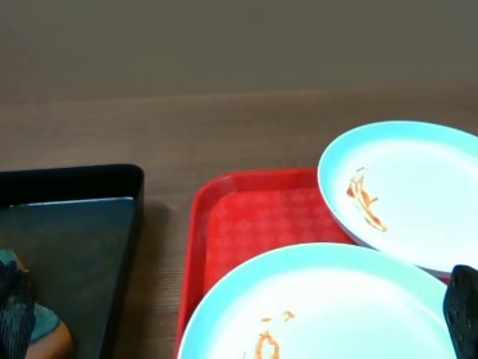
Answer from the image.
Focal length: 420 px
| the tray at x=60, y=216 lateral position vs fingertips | Left 16 cm |
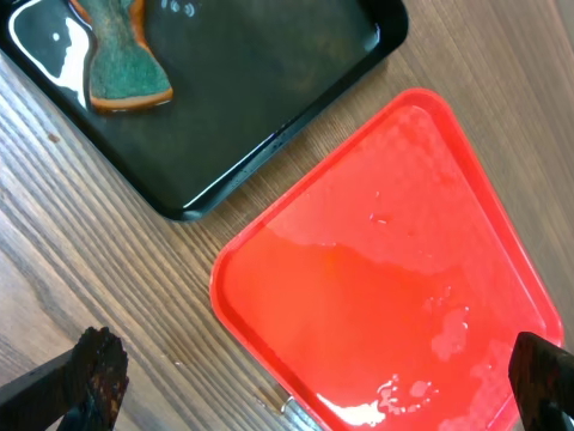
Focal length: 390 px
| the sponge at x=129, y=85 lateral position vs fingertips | Left 12 cm |
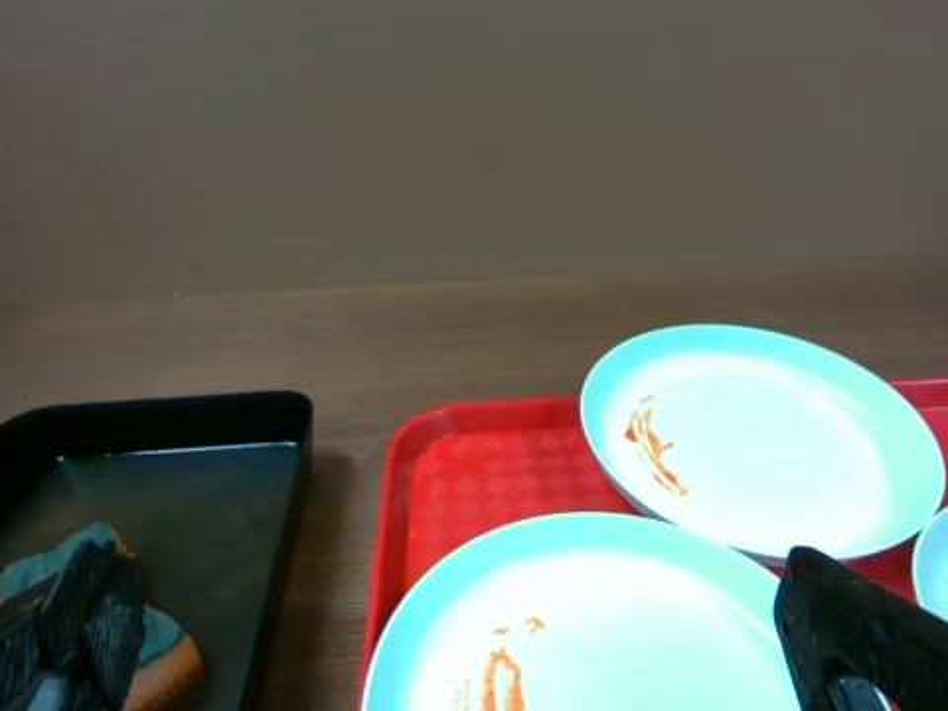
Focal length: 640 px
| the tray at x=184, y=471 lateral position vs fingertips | Left 16 cm |
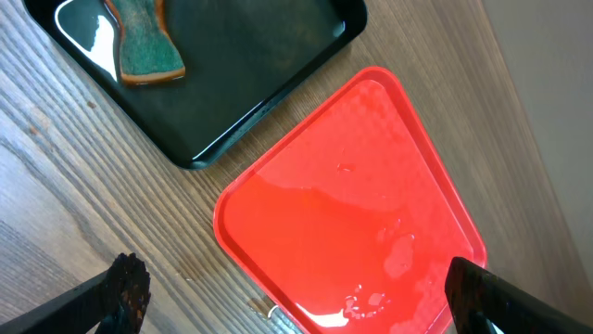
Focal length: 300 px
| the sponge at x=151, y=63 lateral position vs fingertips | Left 12 cm |
